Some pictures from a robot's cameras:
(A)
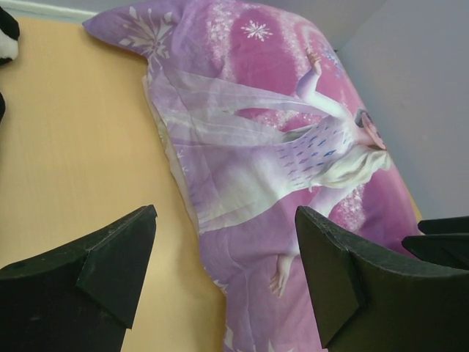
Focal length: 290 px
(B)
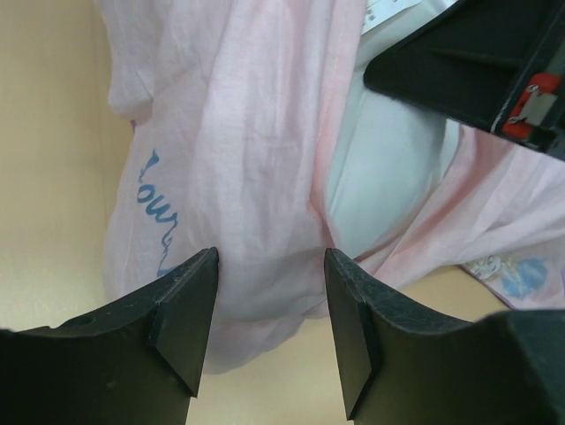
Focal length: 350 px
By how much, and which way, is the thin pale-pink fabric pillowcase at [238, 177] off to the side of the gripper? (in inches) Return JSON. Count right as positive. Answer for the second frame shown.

{"right_in": -0.5}

